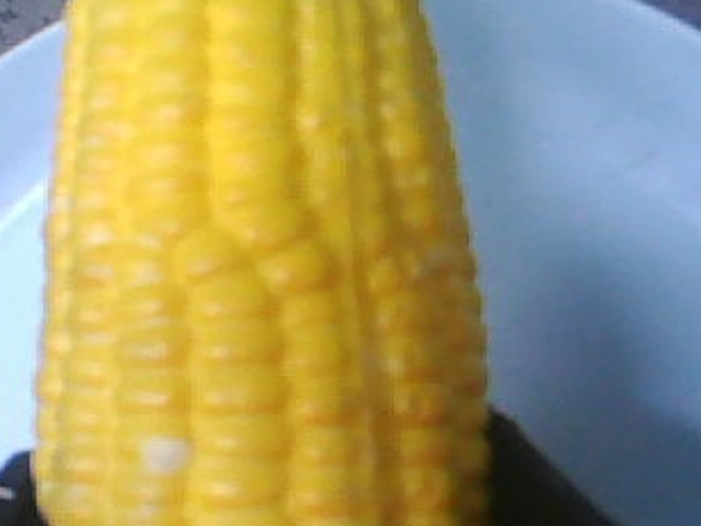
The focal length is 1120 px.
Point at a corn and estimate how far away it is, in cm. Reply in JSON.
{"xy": [262, 385], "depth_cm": 9.2}
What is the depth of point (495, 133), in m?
0.160
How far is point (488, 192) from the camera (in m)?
0.160
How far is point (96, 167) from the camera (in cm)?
10.2
